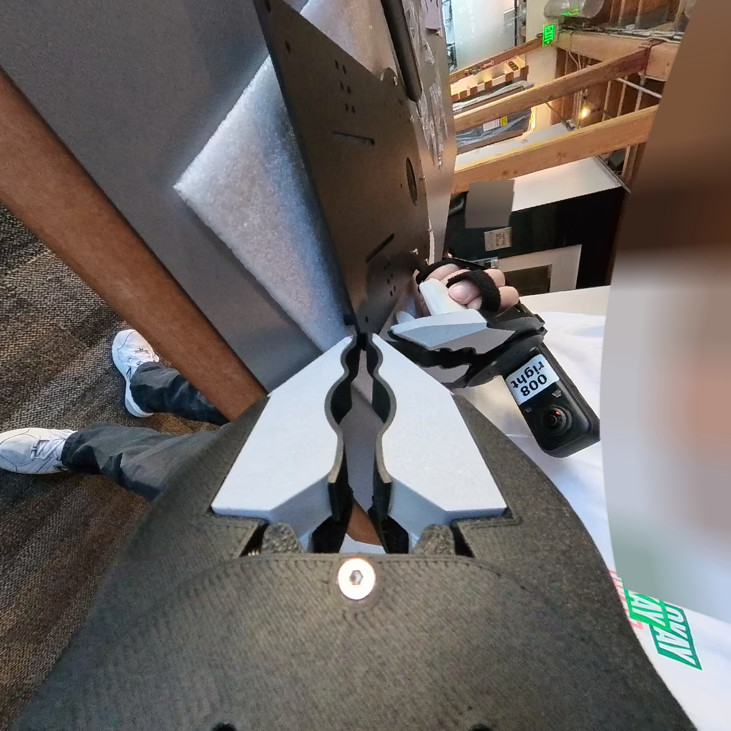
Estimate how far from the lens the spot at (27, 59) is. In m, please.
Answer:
Approximately 0.054 m.
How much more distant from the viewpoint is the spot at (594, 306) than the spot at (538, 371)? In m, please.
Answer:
Approximately 2.675 m.
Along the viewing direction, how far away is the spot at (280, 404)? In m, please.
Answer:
Approximately 0.092 m.
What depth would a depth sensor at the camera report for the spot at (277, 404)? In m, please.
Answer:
Approximately 0.092 m.
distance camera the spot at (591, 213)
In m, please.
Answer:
Approximately 4.645 m.
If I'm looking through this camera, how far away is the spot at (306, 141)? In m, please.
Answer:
Approximately 0.111 m.
